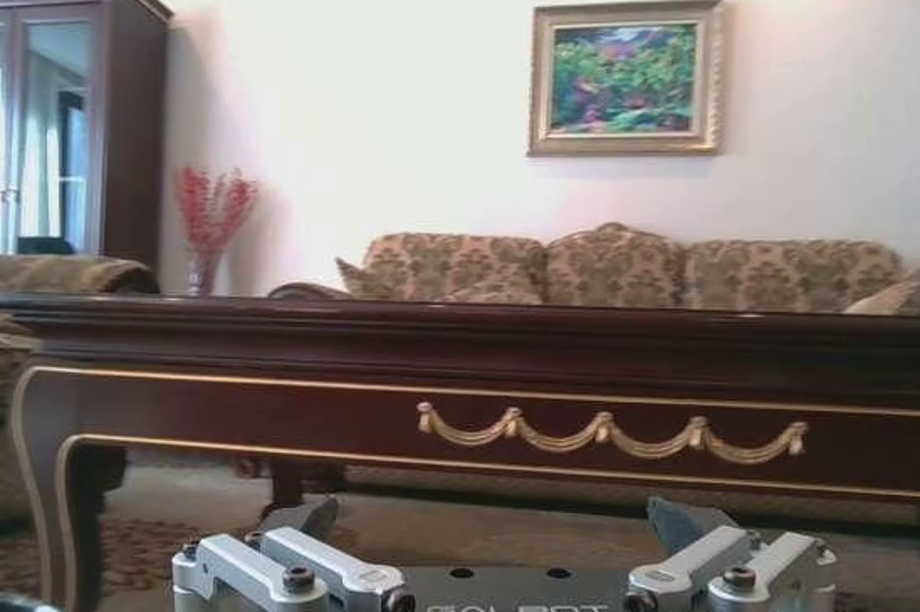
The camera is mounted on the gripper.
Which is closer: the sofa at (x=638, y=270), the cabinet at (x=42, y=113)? The sofa is closest.
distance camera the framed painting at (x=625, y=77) Roughly 111 inches from the viewpoint.
